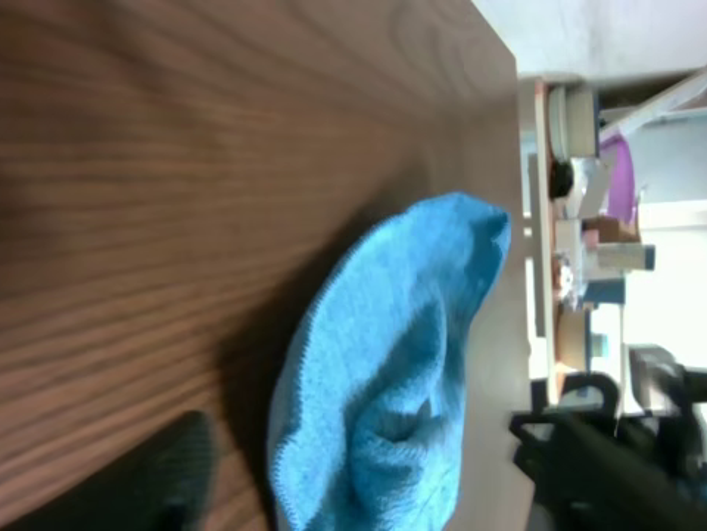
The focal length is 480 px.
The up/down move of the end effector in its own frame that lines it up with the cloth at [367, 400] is 4.5 inches down.
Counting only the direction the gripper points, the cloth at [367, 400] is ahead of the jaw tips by 5.5 inches.
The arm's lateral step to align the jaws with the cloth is 0.1 inches to the left.
